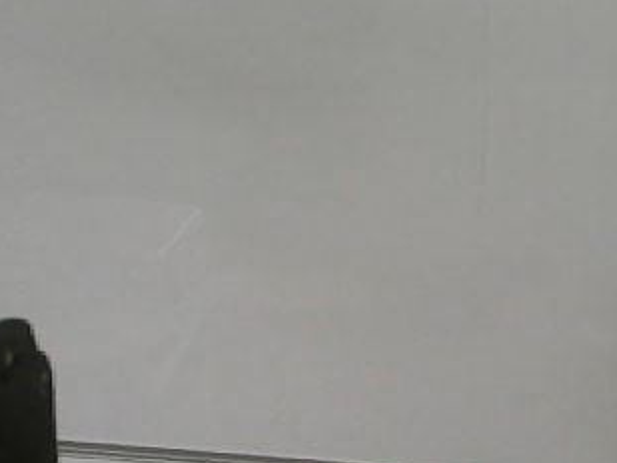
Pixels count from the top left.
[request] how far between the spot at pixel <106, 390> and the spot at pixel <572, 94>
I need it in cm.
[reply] It comes to 23.2 centimeters.
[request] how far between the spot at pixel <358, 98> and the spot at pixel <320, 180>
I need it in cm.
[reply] It comes to 3.8 centimeters.
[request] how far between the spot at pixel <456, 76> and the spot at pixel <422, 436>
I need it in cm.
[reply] It comes to 16.8 centimeters.
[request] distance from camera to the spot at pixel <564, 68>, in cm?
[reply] The spot at pixel <564, 68> sits about 35.8 centimeters away.
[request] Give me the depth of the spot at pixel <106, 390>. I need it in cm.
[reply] Roughly 43.8 centimeters from the viewpoint.
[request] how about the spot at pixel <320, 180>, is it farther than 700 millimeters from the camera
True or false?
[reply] false
